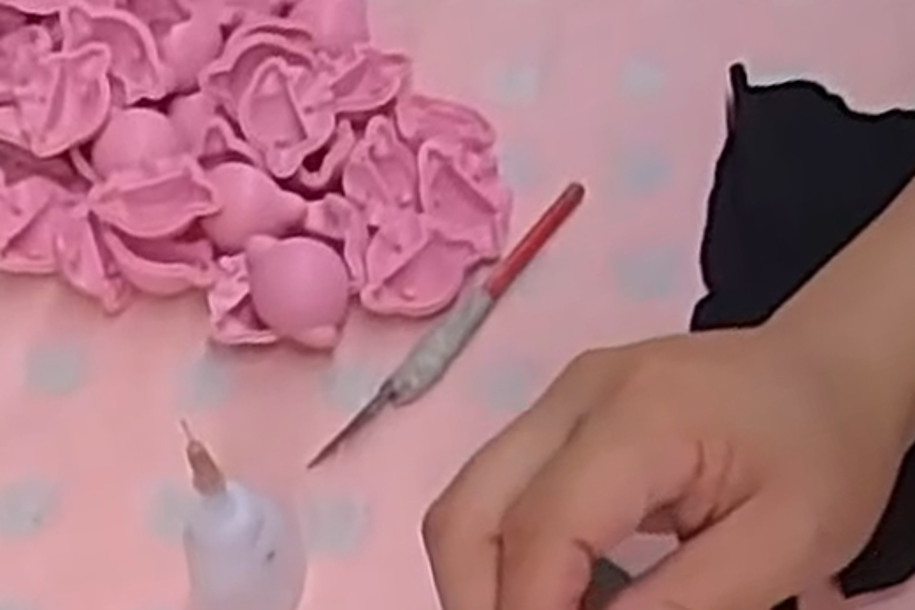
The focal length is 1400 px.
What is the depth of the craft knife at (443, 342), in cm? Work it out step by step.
Opposite edges: (573, 182), (315, 466)
True size across the view ≈ 11.4 cm
Size in pixels = √((573 - 315)² + (466 - 182)²) = 384 px
Depth = focal length × true size / size in pixels = 1400 × 11.4 / 384 = 41.6 cm
